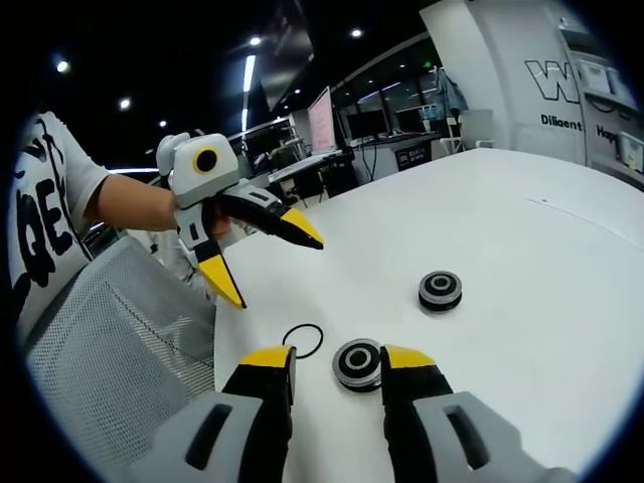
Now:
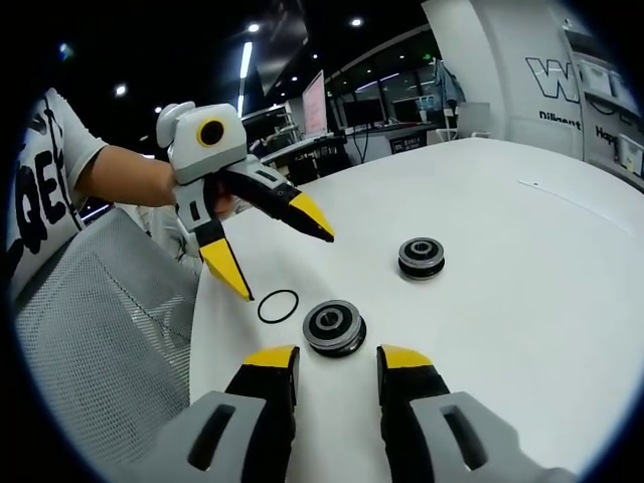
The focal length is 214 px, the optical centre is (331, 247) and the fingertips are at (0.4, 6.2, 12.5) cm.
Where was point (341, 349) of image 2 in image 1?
[369, 386]
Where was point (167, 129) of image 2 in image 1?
[166, 158]
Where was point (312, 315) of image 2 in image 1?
[341, 353]
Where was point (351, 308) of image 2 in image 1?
[377, 346]
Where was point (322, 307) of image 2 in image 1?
[350, 346]
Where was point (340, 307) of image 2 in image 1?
[367, 346]
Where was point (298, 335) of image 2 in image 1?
[325, 370]
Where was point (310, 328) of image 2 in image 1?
[340, 366]
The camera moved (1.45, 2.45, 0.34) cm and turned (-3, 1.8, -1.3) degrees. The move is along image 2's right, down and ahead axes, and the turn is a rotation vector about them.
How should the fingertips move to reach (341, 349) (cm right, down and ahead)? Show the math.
In image 1: (369, 386)
Lens distortion: too large to triangulate
Depth by eye ≈ 12.9 cm
Right of the camera ≈ 0.6 cm
Down from the camera ≈ 6.7 cm
From the fingertips = (right, down, depth) - fingertips = (0.6, 6.7, 12.9) - (0.4, 6.2, 12.5) = (0.2, 0.5, 0.4) cm
Between the fingers? yes
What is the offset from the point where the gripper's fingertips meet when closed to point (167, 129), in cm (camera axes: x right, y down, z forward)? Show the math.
In image 1: (166, 158)
Lens distortion: too large to triangulate
Depth by eye ≈ 13.1 cm
Right of the camera ≈ -15.3 cm
Down from the camera ≈ -11.1 cm
From the fingertips = (right, down, depth) - fingertips = (-15.3, -11.1, 13.1) - (0.4, 6.2, 12.5) = (-15.7, -17.3, 0.6) cm
Between the fingers? no
